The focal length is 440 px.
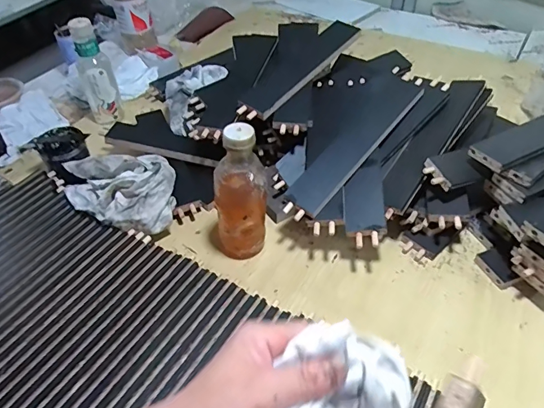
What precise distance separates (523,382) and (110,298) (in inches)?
19.70

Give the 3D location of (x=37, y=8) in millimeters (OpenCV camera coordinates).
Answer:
(-803, -669, 1477)

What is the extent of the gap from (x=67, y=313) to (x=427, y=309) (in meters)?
0.458

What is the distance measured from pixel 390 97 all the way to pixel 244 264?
355mm

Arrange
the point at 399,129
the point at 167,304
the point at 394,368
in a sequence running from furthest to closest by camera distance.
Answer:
the point at 399,129
the point at 167,304
the point at 394,368

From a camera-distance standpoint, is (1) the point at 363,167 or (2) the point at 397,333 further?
(1) the point at 363,167

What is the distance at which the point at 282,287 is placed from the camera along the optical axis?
0.619 meters

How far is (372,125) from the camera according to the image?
671 mm

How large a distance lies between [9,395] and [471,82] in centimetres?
77.7

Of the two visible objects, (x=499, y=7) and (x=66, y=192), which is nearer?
(x=66, y=192)

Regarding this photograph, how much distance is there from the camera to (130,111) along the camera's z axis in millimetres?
933

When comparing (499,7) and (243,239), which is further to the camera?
(499,7)

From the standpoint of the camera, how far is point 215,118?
724 mm

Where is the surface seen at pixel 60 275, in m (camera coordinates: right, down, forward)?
(-0.274, 0.092, 0.559)

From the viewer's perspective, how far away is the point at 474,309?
587 millimetres

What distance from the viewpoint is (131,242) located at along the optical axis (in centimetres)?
61.2

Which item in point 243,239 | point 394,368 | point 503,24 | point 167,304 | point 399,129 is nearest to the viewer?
point 394,368

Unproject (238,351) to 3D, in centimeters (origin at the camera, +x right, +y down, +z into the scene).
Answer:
(-2.1, 9.4, 27.8)

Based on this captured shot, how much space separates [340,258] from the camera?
65.1 cm

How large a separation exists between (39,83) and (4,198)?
0.466m

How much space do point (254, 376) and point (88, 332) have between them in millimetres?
317

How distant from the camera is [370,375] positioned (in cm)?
27.3

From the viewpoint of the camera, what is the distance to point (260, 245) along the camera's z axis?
65.5 centimetres
